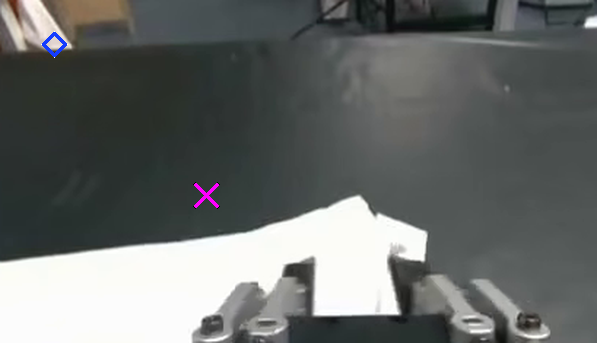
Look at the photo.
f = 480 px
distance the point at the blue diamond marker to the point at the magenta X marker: 108cm
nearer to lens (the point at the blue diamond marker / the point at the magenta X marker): The point at the magenta X marker
